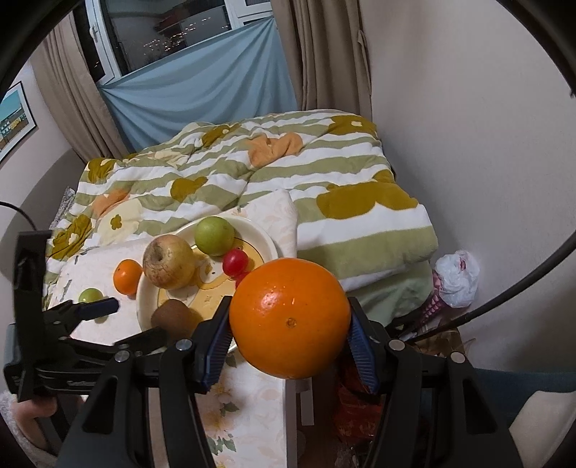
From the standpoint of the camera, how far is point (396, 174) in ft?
3.037

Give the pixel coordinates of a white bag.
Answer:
[457, 275]

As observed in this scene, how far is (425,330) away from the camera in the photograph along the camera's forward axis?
69.3 cm

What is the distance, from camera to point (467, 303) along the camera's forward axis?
1.442 feet

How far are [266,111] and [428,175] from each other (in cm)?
111.2

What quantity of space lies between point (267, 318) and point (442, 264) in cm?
60.4

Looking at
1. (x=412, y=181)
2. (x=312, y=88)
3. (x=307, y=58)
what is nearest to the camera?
(x=412, y=181)

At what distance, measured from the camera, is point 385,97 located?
2.604 feet

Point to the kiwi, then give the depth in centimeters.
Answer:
(172, 317), 20.6 centimeters

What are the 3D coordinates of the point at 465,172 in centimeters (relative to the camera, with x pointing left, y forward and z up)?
(-48.1, 43.3, 20.0)

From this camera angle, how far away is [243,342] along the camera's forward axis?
0.289ft

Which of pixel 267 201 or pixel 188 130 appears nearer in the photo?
pixel 267 201

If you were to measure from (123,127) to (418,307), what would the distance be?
208.2 cm

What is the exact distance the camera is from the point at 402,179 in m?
0.874

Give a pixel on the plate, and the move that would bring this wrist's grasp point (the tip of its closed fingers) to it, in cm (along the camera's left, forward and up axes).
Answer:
[268, 239], offset (2.5, 13.2, 4.5)

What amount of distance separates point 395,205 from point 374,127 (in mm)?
674

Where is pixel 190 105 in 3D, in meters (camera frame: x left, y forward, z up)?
(0.661, 1.161, 0.951)

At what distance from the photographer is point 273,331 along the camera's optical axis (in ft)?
0.270

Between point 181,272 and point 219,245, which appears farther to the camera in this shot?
point 219,245

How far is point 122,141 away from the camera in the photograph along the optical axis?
1143mm
